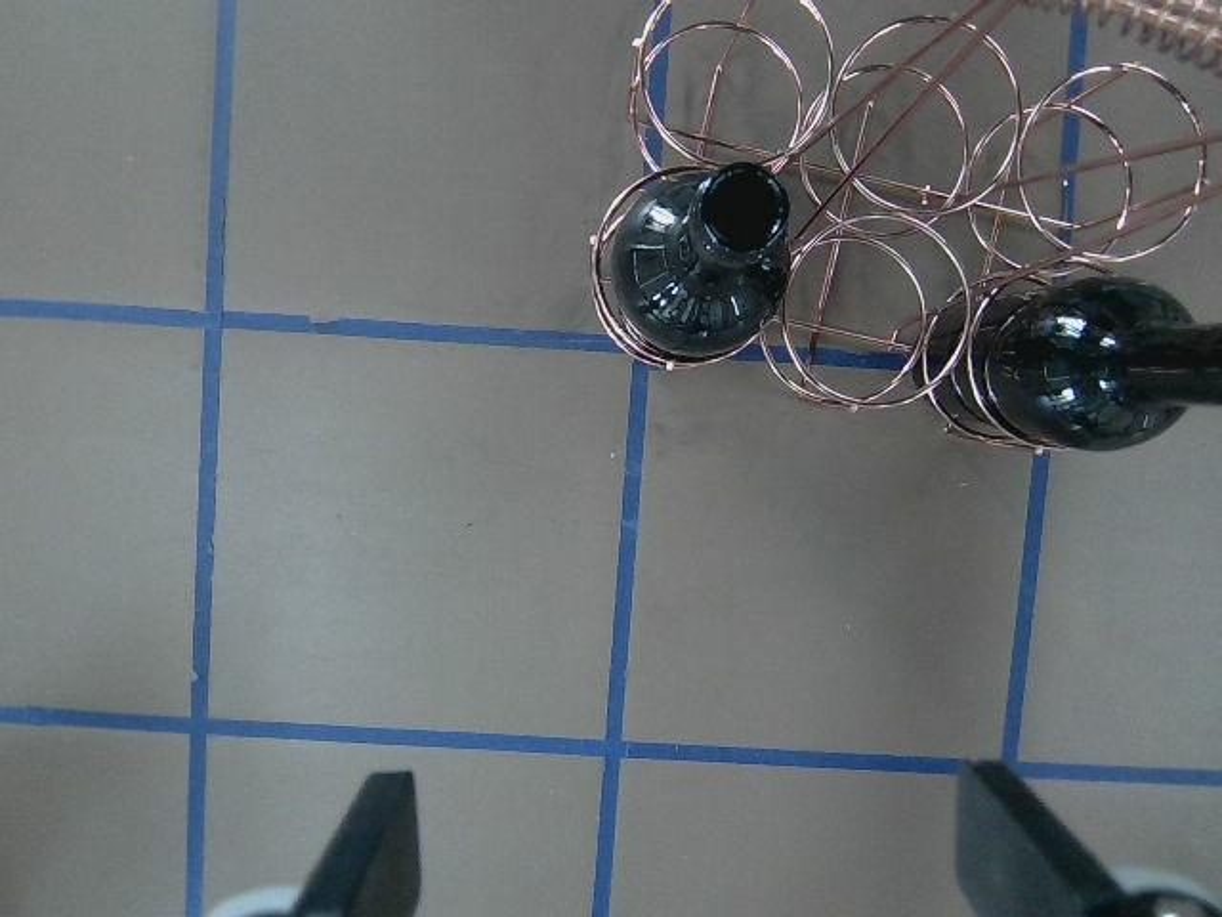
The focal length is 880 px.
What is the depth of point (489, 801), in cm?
52.9
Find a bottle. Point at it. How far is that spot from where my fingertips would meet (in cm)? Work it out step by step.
Where the fingertips would meet: pixel (682, 785), depth ≈ 16.0 cm
Bottle: pixel (715, 304), depth ≈ 33.2 cm
Ahead = object depth − fingertip depth = 33.2 − 16.0 = 17.2 cm
Right of the fingertips ≈ 2.4 cm
Down from the fingertips ≈ -11.6 cm
Total distance = √(ahead² + right² + down²) = √(17.2² + 2.4² + (-11.6)²) = 20.9 cm
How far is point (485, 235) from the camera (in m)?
0.50
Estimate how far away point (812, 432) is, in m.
0.51
